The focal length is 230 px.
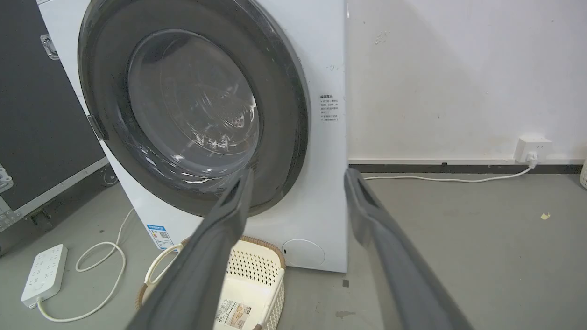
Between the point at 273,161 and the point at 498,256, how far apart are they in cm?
68.7

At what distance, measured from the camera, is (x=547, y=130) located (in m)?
0.813

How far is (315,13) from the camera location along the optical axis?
0.331 metres

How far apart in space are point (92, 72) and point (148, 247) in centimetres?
62.1

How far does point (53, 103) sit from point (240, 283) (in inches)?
43.89

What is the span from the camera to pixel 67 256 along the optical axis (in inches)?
31.96

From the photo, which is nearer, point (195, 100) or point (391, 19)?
point (195, 100)

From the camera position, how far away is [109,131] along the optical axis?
1.638 feet

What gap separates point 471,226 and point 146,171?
95.4 centimetres

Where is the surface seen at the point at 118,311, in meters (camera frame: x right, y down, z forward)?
(-0.484, 0.406, 0.608)

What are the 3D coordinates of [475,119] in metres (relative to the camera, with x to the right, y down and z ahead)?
(0.686, -0.171, 0.844)

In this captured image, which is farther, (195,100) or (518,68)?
(518,68)

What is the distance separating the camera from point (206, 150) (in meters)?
0.553

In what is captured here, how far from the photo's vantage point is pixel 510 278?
22.07 inches

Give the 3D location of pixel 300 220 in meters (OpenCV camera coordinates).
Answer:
(0.015, 0.131, 0.541)

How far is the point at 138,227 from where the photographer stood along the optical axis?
2.990 feet

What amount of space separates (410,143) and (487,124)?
281mm

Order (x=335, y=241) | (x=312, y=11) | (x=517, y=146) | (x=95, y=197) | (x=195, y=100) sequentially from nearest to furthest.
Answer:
(x=312, y=11), (x=195, y=100), (x=335, y=241), (x=517, y=146), (x=95, y=197)

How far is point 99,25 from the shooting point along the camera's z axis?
38.4cm

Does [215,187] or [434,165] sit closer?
[215,187]

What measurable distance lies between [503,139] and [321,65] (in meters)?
0.923

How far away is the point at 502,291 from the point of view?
537 millimetres

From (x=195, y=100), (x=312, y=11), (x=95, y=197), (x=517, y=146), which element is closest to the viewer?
(x=312, y=11)
